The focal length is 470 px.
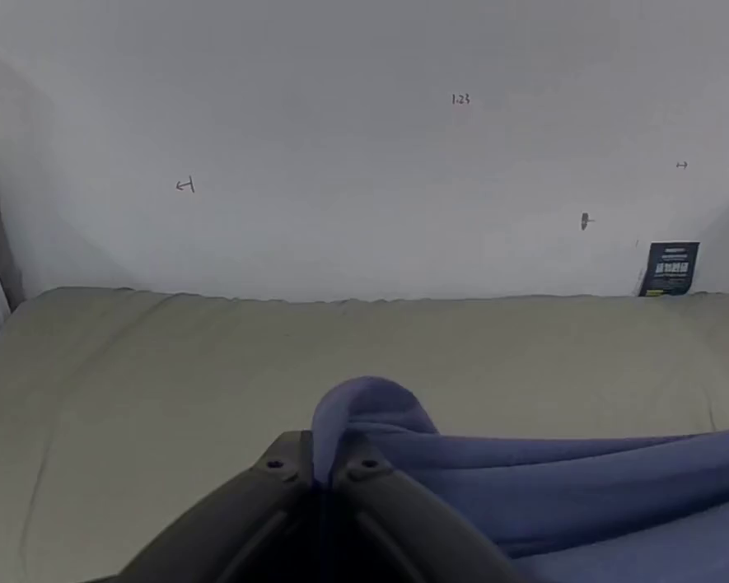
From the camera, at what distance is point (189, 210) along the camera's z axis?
108.5 cm

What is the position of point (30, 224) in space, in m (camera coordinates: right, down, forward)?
(-0.957, -0.170, 1.110)

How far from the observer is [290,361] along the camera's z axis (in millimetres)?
905

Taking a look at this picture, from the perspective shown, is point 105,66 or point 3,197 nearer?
point 105,66

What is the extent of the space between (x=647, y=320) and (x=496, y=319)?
0.38 m

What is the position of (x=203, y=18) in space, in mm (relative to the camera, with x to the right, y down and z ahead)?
(-345, -588, 854)

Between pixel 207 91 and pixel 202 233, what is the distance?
355 mm

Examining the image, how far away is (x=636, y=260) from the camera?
3.764 ft

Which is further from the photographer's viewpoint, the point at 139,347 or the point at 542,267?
the point at 542,267

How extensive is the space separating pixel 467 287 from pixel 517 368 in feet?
1.11

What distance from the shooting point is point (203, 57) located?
89.9cm

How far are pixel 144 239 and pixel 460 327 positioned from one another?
2.685 feet

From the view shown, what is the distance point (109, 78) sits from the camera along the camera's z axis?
91.4 cm

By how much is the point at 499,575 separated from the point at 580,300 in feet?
3.88

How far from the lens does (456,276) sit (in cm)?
116.7

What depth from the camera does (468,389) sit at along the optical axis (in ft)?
2.76

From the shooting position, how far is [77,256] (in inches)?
45.66

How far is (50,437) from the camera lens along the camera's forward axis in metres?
0.67

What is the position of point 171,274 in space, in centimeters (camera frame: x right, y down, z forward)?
(-51.3, -3.7, 117.9)

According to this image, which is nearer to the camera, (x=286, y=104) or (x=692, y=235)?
(x=286, y=104)

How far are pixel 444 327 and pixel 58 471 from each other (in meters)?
0.80
